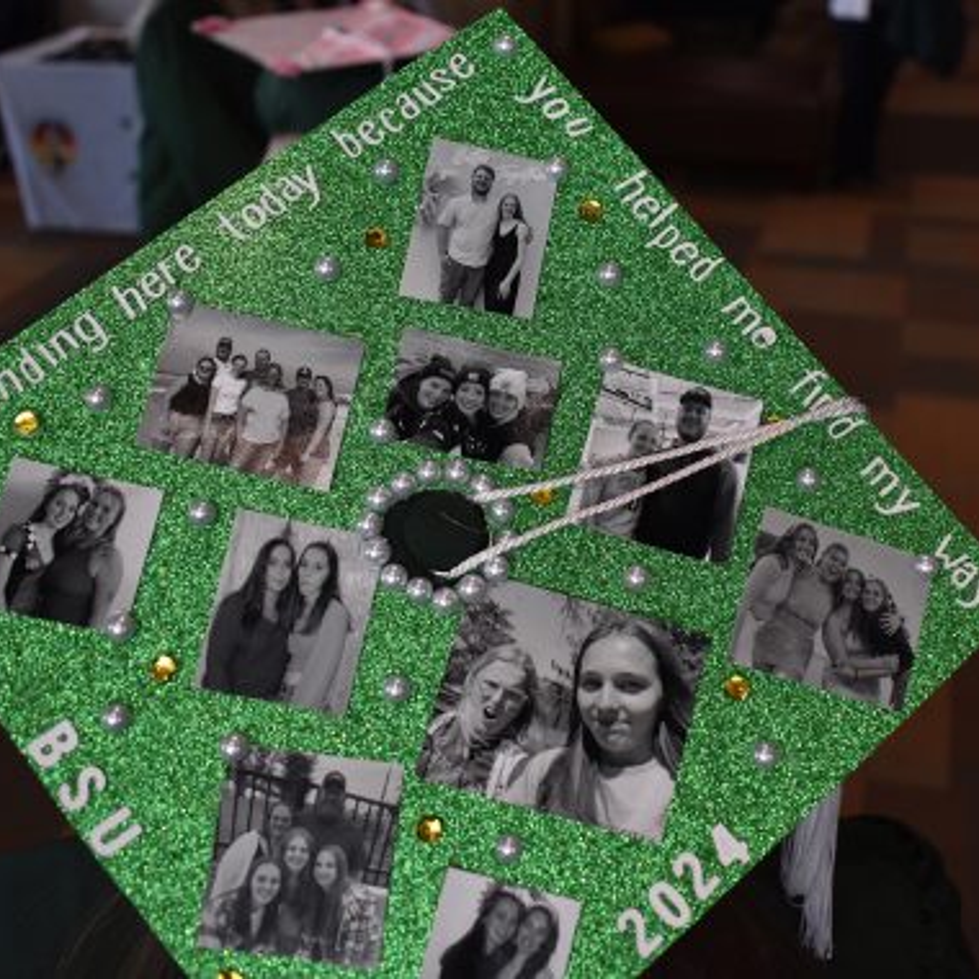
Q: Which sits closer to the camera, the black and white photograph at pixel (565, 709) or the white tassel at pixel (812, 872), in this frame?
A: The black and white photograph, it seems.
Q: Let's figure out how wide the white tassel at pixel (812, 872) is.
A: Roughly 1.8 centimeters.
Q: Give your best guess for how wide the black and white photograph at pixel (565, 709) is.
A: About 7.7 centimeters.
